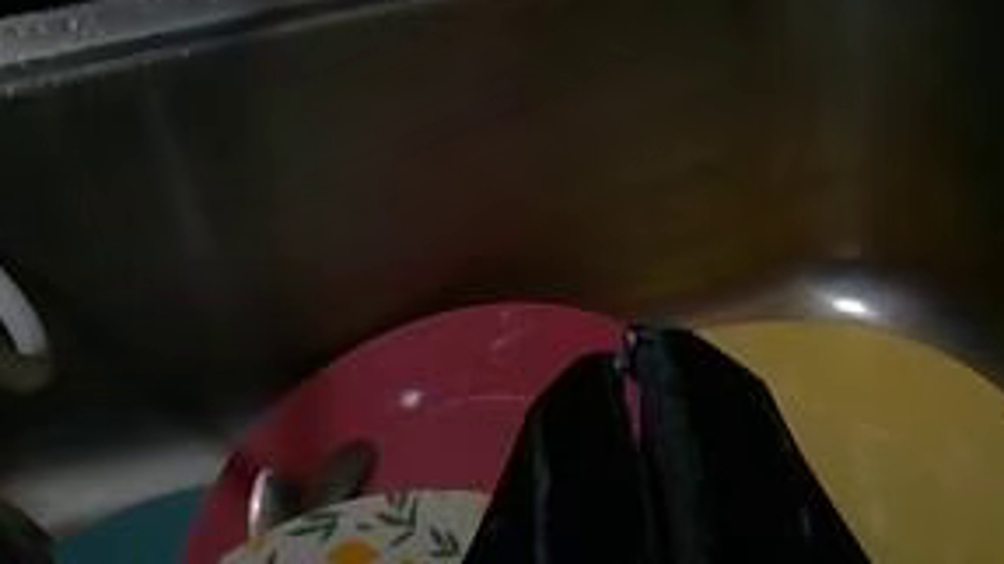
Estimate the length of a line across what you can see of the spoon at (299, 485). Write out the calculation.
Actual size ≈ 5.4 cm
Endpoints: (250, 506), (376, 454)
Apparent size = √((376 - 250)² + (506 - 454)²) = 136 px
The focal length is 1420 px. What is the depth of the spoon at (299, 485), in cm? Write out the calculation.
Depth = focal length × actual size / apparent size = 1420 × 5.4 / 136 = 56.4 cm
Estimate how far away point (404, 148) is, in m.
0.581
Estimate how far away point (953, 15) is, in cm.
55.9
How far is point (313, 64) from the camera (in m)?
0.556
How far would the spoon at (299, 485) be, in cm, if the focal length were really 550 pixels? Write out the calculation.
Depth = focal length × actual size / apparent size = 550 × 5.4 / 136 = 21.8 cm
